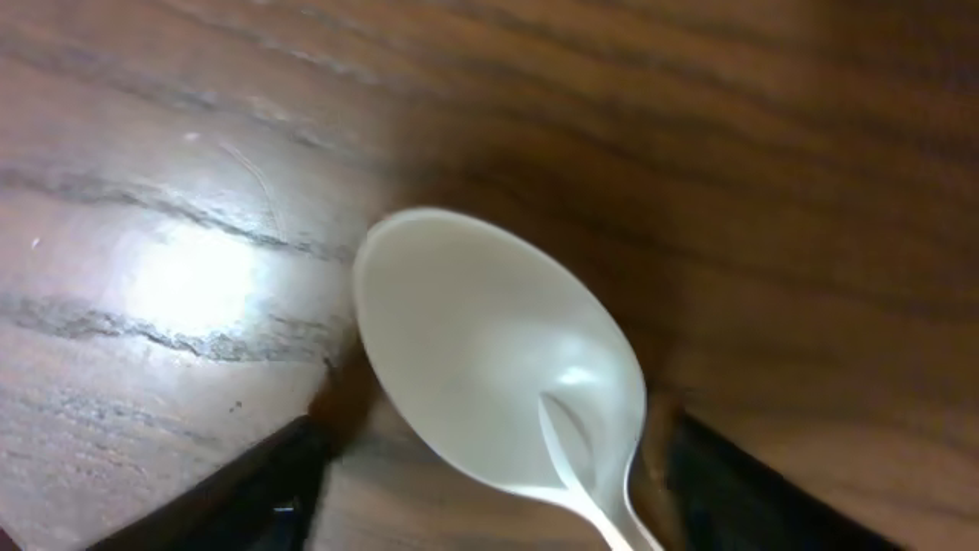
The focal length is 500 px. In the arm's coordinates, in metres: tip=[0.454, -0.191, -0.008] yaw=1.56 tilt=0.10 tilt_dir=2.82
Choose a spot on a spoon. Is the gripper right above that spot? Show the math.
Spoon: at (491, 352)
Going straight down, the gripper lands at: (484, 455)
Error right in the picture ≈ 0.001 m
Error up in the picture ≈ 0.025 m
Picture right, in the arm's axes = (cos(yaw), sin(yaw)) = (cos(1.56), sin(1.56)) = (0.011, 1.000)
Picture up, in the arm's axes = (-sin(yaw), cos(yaw)) = (-1.000, 0.011)
Move = error right × picture right + error up × picture up = 0.001 × (0.011, 1.000) + 0.025 × (-1.000, 0.011) = (-0.025, 0.001) m
Goal = tip + move = (0.454, -0.191) + (-0.025, 0.001) = (0.429, -0.190) m
Distance to move = √((-0.025)² + 0.001²) = 0.025 m
Lined up (within 0.02 m)? 0.025 ≥ 0.02, so no
